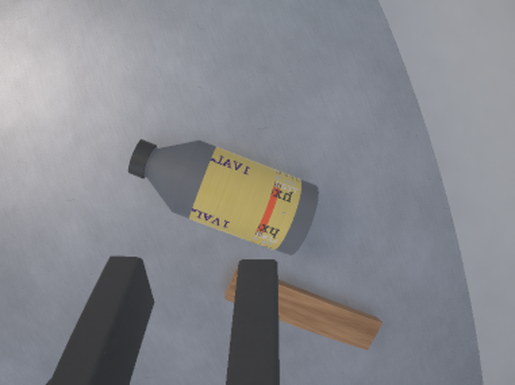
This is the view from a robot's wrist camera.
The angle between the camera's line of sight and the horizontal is 83 degrees.
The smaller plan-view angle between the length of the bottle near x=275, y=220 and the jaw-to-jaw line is 22 degrees.
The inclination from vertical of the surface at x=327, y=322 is 90 degrees.
